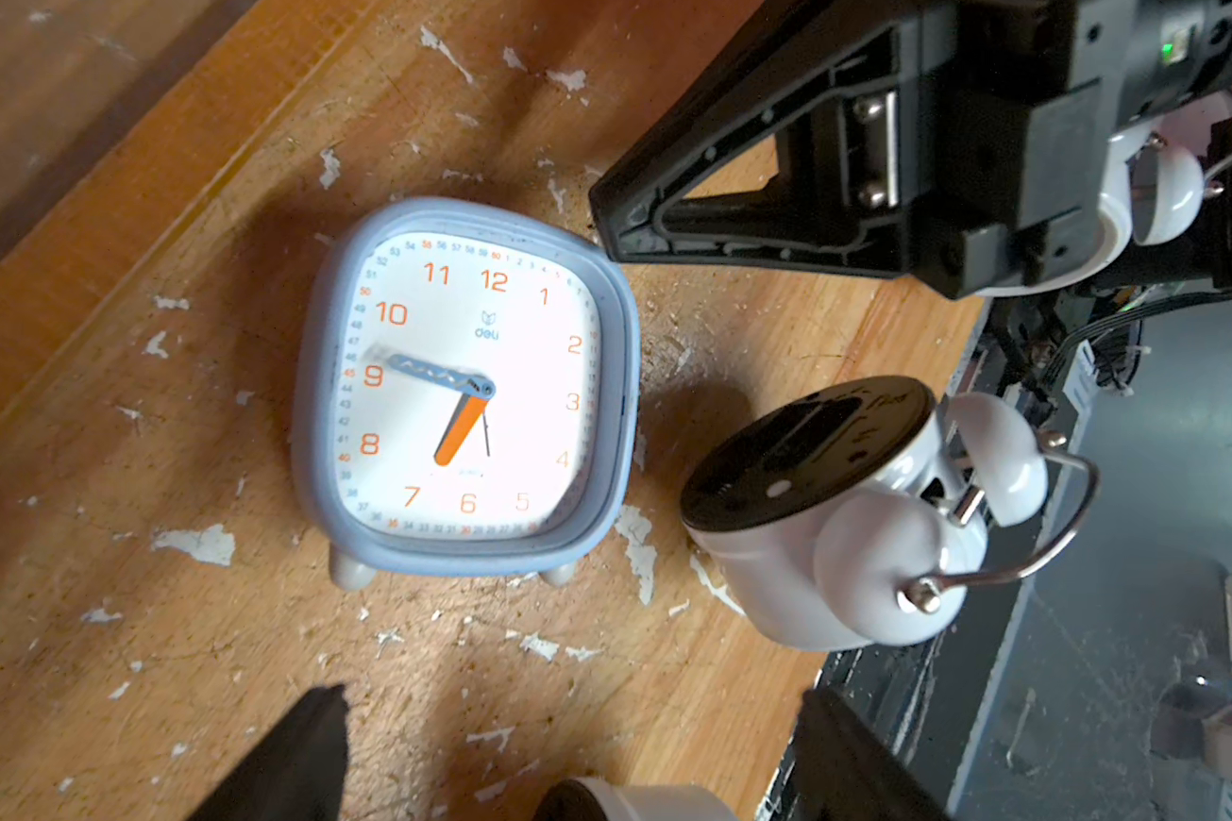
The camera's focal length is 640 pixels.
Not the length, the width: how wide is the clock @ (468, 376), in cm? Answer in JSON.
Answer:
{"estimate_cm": 8.9}
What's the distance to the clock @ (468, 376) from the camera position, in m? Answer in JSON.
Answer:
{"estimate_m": 0.164}
